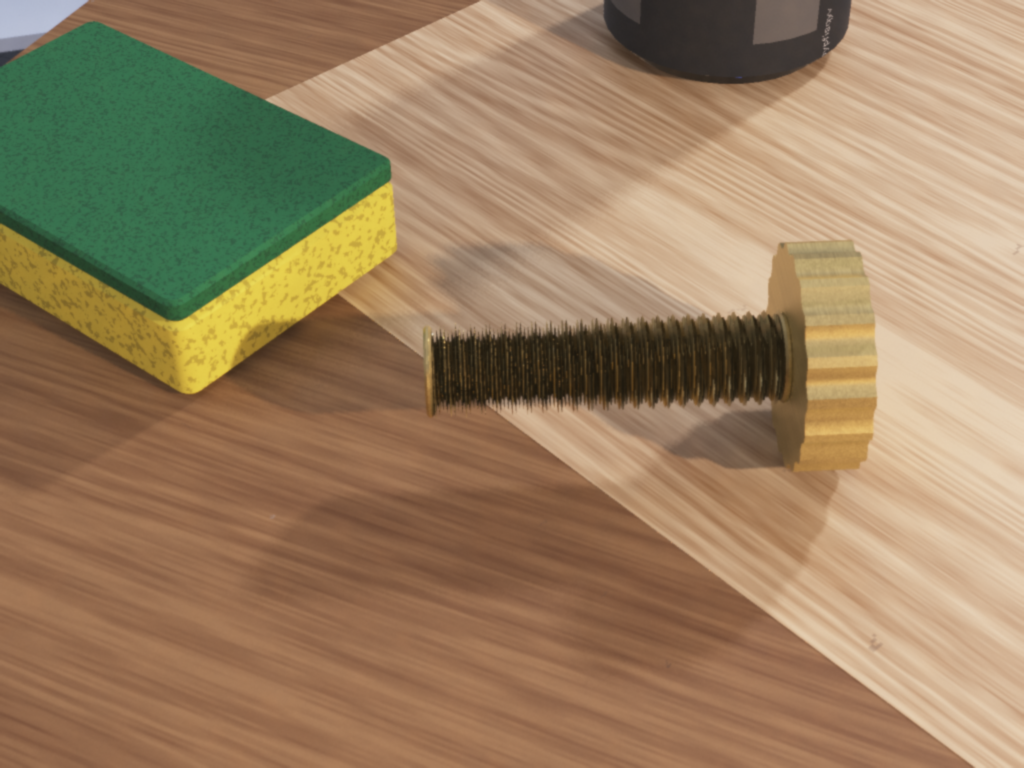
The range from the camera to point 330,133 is 42 cm.
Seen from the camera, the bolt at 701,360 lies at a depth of 35 cm.
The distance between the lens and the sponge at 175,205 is 40 cm.
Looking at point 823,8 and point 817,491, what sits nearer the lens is point 817,491.
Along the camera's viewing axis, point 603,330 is 36 cm out.
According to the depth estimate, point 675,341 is 35 cm from the camera.
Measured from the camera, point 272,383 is 39 cm away.
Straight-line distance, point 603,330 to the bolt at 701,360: 2 cm.
